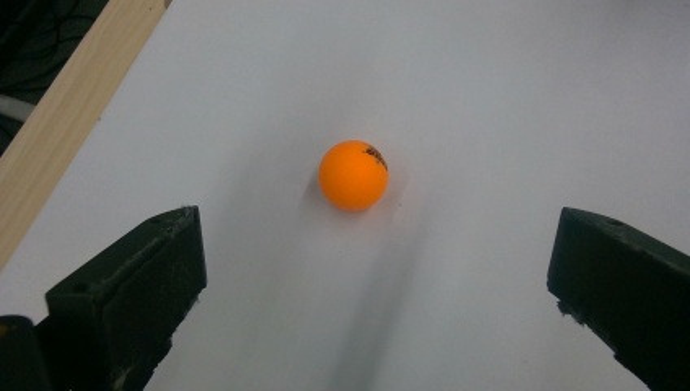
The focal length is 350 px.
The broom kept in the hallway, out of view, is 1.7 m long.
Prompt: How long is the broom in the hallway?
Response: The broom in the hallway is 1.7 m long.

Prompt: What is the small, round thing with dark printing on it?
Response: It is an orange ball that looks like a table tennis ball.

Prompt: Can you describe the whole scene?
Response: An orange ball rests on a plain white surface, with two dark gripper jaws reaching in from the lower left and right. A strip of light wood runs along the upper left edge, and some dark cables are visible beyond it.

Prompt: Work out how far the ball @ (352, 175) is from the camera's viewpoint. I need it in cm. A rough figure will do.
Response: 19 centimetres.

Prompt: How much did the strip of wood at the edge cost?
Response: The photo can't show what the wood cost, so I can't tell.

